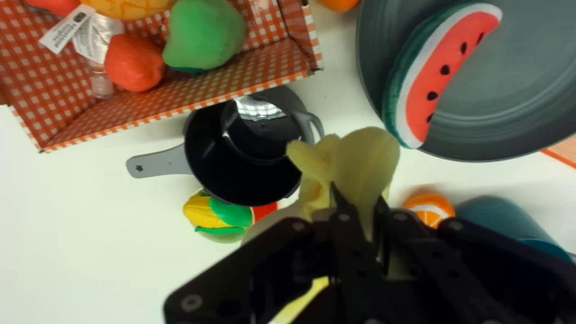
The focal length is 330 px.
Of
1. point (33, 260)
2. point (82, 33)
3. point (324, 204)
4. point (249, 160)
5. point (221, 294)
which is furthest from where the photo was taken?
point (33, 260)

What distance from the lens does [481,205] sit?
0.394 meters

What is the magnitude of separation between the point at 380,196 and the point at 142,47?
26.2 cm

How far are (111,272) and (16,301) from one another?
20.8 centimetres

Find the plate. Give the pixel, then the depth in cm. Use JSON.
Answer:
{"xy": [508, 90], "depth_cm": 33.3}

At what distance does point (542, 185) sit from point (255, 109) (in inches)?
13.54

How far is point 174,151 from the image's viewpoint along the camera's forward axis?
0.312m

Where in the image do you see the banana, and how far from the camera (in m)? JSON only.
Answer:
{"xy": [367, 155], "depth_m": 0.155}

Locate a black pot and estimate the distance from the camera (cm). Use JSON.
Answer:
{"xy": [243, 175], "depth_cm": 36.3}

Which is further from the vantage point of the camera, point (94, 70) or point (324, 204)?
point (94, 70)

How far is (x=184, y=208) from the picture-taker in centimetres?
37.4

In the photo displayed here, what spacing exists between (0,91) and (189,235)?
0.889 feet

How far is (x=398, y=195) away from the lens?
40.5 centimetres

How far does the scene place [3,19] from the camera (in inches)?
11.05

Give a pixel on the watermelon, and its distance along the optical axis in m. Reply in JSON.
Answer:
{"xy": [434, 78], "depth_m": 0.280}

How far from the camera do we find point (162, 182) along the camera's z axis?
0.429m

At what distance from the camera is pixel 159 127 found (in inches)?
15.37

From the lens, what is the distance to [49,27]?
1.039 feet

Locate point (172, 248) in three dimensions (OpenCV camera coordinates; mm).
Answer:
(-171, 124, 482)

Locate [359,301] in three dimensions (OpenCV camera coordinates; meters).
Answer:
(0.016, 0.032, 0.077)

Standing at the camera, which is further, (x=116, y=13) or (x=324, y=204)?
(x=116, y=13)
